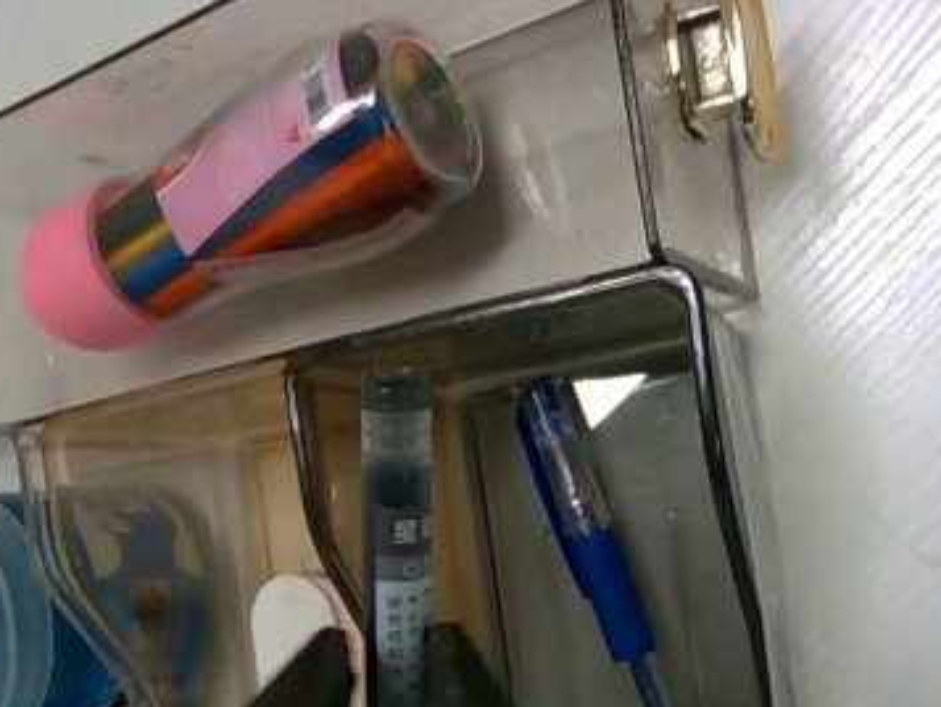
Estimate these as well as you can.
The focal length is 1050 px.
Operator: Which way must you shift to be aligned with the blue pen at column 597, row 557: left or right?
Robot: right
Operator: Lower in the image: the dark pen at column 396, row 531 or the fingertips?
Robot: the fingertips
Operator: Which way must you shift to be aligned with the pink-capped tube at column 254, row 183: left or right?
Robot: left
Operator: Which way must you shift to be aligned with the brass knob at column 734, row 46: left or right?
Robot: right
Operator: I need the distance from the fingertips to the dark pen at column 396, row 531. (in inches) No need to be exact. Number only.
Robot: 1
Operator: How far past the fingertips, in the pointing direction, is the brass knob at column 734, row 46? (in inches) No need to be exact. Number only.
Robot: 4
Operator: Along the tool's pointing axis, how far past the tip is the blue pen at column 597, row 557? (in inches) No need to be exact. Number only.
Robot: 2
